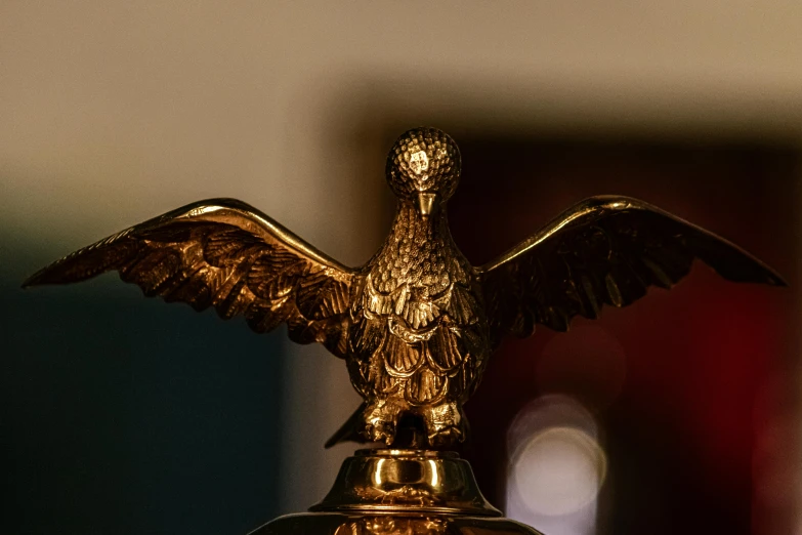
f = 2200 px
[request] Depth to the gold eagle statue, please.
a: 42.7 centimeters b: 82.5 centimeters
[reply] a: 42.7 centimeters
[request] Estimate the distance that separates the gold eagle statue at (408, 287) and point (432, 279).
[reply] 0.5 centimeters
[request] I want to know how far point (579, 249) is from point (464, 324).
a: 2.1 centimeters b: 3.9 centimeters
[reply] b: 3.9 centimeters
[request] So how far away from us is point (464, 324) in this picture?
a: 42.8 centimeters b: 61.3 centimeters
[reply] a: 42.8 centimeters
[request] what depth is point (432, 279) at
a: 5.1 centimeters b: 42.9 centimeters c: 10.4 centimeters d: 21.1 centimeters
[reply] b: 42.9 centimeters
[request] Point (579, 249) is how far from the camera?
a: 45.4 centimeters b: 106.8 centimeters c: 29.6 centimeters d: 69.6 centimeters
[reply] a: 45.4 centimeters
